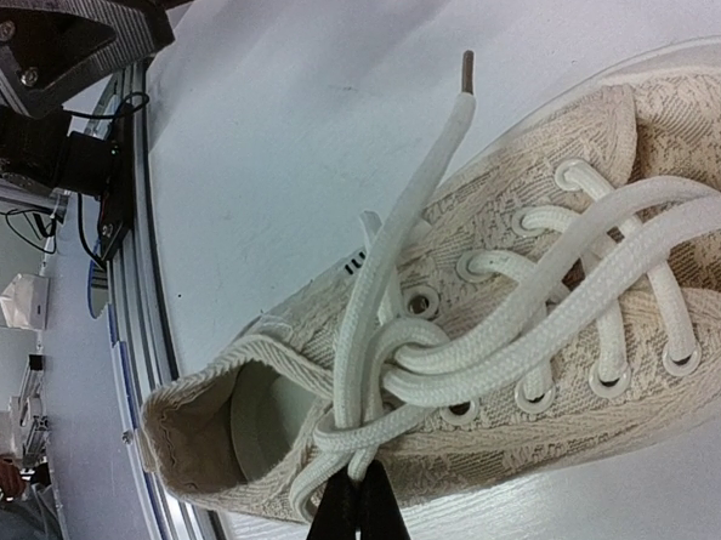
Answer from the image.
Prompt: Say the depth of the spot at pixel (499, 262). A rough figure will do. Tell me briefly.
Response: Roughly 8 cm from the viewpoint.

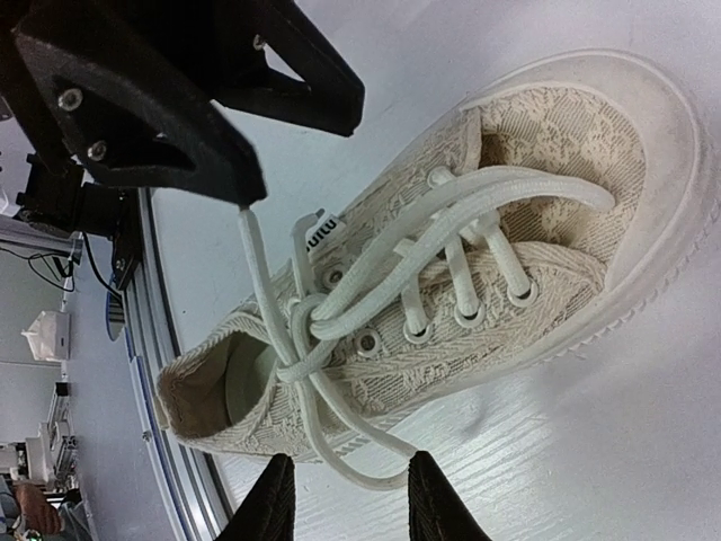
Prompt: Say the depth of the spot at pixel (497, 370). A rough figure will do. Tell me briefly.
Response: Roughly 11 cm from the viewpoint.

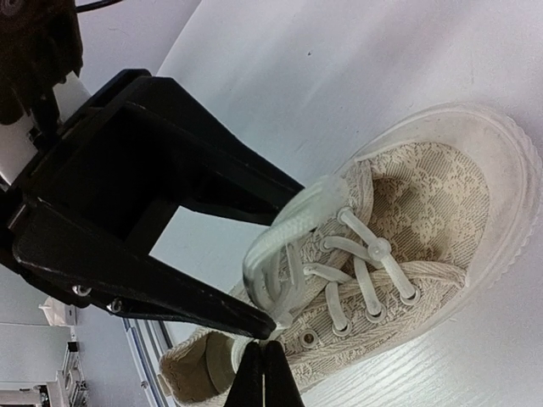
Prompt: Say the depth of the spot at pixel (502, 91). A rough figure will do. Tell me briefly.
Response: Roughly 12 cm from the viewpoint.

